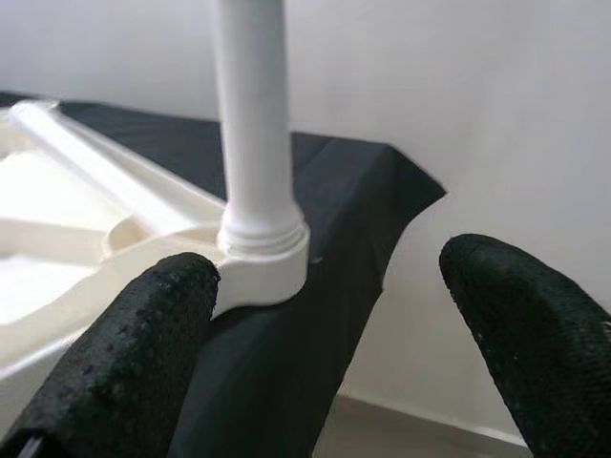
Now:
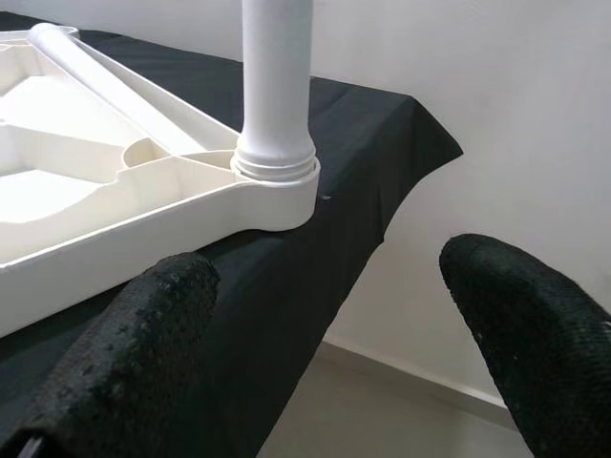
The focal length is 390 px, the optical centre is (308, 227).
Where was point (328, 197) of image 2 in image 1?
[320, 258]
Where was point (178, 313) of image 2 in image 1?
on the gripper
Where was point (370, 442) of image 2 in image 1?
out of view
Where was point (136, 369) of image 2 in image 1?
on the gripper
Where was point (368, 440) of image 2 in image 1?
out of view
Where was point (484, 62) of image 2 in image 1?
[457, 104]
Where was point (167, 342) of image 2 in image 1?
on the gripper
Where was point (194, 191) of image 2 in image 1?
hidden
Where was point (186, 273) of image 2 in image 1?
on the gripper
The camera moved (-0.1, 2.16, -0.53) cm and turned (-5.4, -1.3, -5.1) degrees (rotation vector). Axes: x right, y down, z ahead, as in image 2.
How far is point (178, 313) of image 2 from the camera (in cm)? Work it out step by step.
In image 1: it moves with the camera, so can't triangulate
Depth ≈ 7.6 cm
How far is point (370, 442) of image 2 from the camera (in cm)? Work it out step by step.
In image 1: out of view, so can't triangulate
Depth ≈ 78.5 cm
